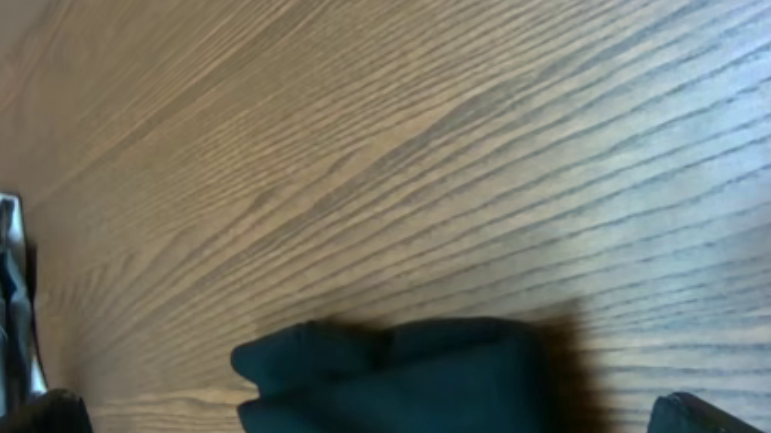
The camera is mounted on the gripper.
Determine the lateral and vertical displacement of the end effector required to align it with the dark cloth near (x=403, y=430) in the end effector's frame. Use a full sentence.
The gripper is lined up with the dark cloth near (x=403, y=430) once it moves 15 millimetres to the right and 133 millimetres down.

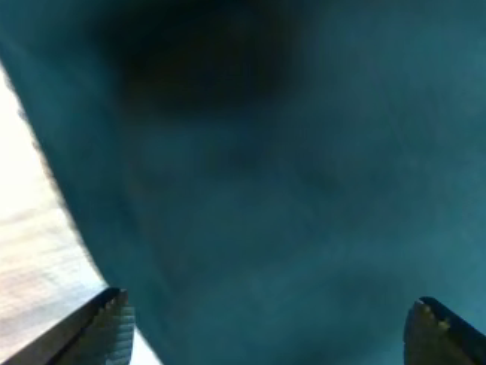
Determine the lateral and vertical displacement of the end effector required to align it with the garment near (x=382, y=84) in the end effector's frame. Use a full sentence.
The gripper is lined up with the garment near (x=382, y=84) once it moves 31 millimetres to the right and 29 millimetres up.

